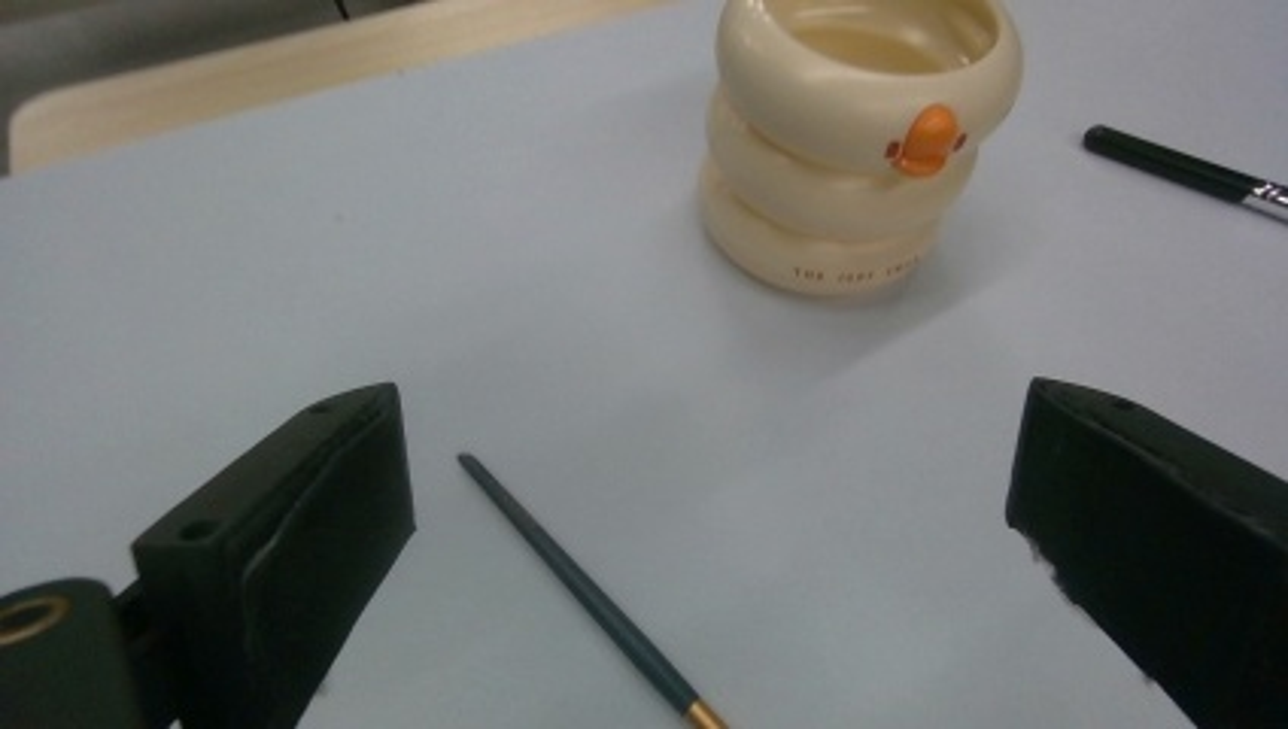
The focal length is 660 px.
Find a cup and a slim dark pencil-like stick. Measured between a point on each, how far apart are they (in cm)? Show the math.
Cup: pixel (864, 95), depth ≈ 19.5 cm
Slim dark pencil-like stick: pixel (627, 636), depth ≈ 20.0 cm
Offset in the image plane ≈ 17.7 cm
Depth offset = 20.0 - 19.5 = 0.5 cm
Total distance = √(offset in the image plane² + depth offset²) = √(17.7² + 0.5²) = 17.7 cm
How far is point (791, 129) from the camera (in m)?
0.210
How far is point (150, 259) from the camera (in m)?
0.276
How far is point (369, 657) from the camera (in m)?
0.198
